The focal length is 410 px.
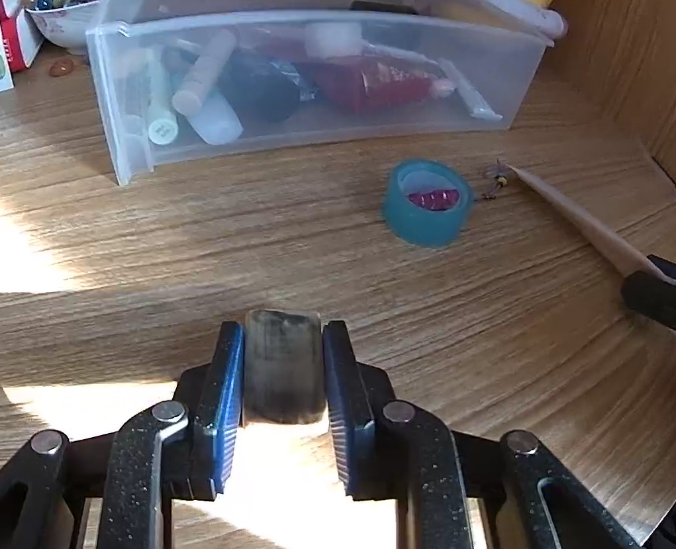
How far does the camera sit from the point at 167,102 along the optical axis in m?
0.149

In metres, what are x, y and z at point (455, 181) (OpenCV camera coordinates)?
(0.054, -0.041, 0.177)

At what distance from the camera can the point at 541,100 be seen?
1.021ft

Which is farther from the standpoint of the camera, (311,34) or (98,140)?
(98,140)

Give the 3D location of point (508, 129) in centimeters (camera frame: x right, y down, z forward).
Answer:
(12.5, -9.9, 25.9)

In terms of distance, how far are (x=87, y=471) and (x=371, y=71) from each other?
0.627 ft

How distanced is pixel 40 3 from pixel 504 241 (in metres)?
0.347

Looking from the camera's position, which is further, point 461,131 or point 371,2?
point 371,2

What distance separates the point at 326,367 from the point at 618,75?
410 mm

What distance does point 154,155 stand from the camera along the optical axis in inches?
6.68

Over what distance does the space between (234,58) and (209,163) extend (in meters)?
0.058

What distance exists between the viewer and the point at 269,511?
0.102 meters

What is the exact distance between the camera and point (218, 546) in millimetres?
93

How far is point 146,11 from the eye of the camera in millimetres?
225

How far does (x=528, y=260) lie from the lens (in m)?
0.181

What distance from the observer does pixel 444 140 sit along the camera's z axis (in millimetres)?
233

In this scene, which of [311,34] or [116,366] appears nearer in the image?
[116,366]
